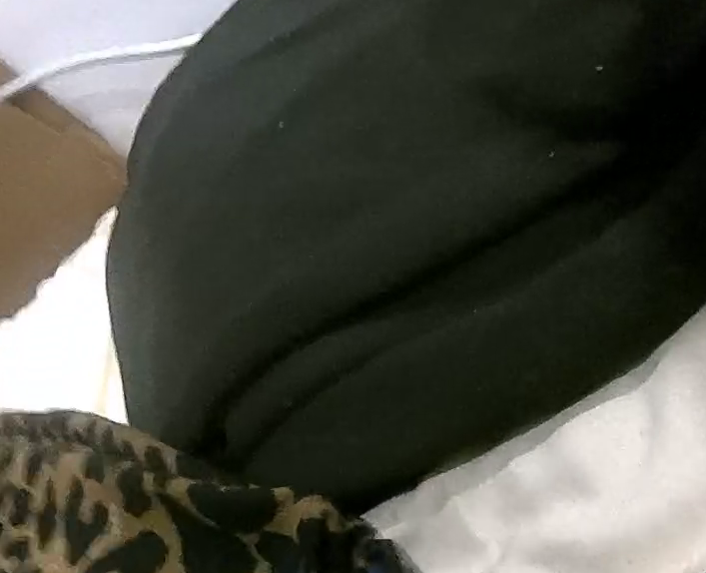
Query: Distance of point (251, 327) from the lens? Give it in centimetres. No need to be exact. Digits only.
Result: 18
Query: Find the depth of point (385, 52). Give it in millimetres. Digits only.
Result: 205
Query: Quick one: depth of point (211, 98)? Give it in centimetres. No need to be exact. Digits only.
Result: 27
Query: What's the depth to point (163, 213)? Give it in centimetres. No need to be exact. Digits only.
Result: 25
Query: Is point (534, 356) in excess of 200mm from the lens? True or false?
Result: False.
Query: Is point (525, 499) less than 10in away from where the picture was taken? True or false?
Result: True.
